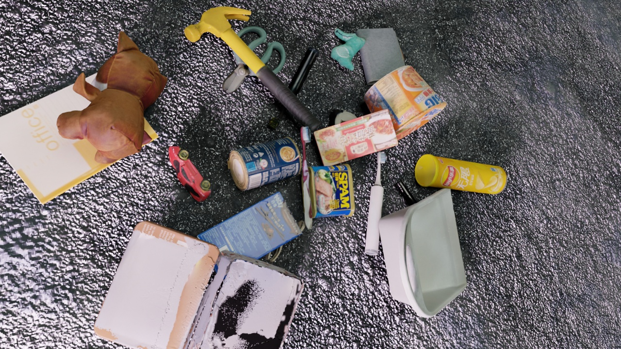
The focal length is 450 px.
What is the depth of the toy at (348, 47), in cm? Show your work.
Edge pixels: (354, 33), (340, 65)
Actual span ≈ 7.8 cm
Apparent span = √((354 − 340)² + (65 − 33)²) = 35 px
Depth = focal length × actual span ÷ apparent span = 450 × 7.8 ÷ 35 = 100.3 cm
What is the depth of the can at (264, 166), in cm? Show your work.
Edge pixels: (230, 172), (300, 154)
Actual span ≈ 12.9 cm
Apparent span = √((300 − 230)² + (172 − 154)²) = 72 px
Depth = focal length × actual span ÷ apparent span = 450 × 12.9 ÷ 72 = 80.6 cm
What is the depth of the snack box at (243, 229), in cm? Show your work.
Edge pixels: (198, 238), (281, 194)
Actual span ≈ 16.0 cm
Apparent span = √((281 − 198)² + (238 − 194)²) = 94 px
Depth = focal length × actual span ÷ apparent span = 450 × 16.0 ÷ 94 = 76.6 cm
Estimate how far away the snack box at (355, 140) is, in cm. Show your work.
Edge pixels: (318, 149), (393, 126)
Actual span ≈ 15.4 cm
Apparent span = √((393 − 318)² + (149 − 126)²) = 78 px
Depth = focal length × actual span ÷ apparent span = 450 × 15.4 ÷ 78 = 88.8 cm
